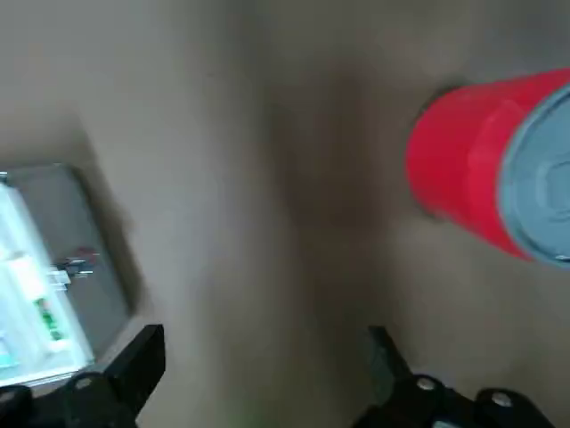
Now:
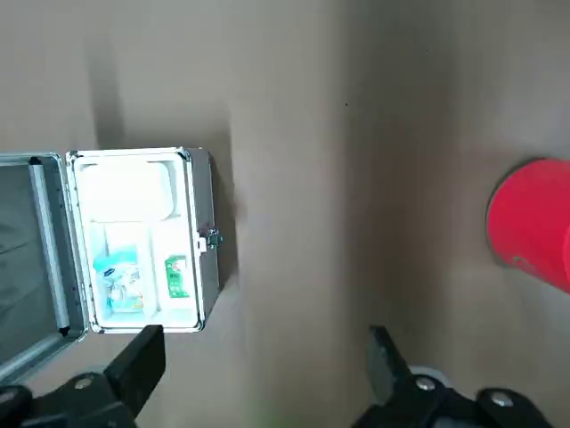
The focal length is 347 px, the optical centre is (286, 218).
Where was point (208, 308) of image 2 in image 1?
[102, 343]
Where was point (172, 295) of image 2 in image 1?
[55, 337]
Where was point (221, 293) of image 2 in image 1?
[133, 318]
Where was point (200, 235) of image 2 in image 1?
[59, 268]
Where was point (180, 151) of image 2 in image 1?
[3, 177]
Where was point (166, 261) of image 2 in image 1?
[34, 302]
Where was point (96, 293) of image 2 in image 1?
out of view
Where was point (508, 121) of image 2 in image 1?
[407, 51]
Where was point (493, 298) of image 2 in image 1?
[440, 260]
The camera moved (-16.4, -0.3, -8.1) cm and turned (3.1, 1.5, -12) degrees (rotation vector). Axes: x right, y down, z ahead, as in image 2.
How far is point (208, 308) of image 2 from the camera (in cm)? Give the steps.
Same point in image 1: (102, 343)
Lens distortion: small
Without the rotation = (102, 343) rotated by (-3.1, -1.5, 12) degrees = (62, 323)
Shift in x = 62 − 208 = -146 px
Pixels from centre = 62 − 286 = -224 px
Depth = (focal length × move right − pixels from centre × move ahead) ÷ shift = (347 × (-16.4) − (-224) × (-8.1)) ÷ (-146) = (-5690.8 − 1814.4) ÷ (-146) = -7505.2 ÷ (-146) = 51.4 cm
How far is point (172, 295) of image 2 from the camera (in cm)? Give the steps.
Same point in image 1: (55, 337)
Lens distortion: small
Without the rotation = (55, 337) rotated by (-3.1, -1.5, 12) degrees = (15, 307)
Shift in x = 15 − 172 = -157 px
Pixels from centre = 15 − 286 = -271 px
Depth = (focal length × move right − pixels from centre × move ahead) ÷ shift = (347 × (-16.4) − (-271) × (-8.1)) ÷ (-157) = (-5690.8 − 2195.1) ÷ (-157) = -7885.9 ÷ (-157) = 50.2 cm
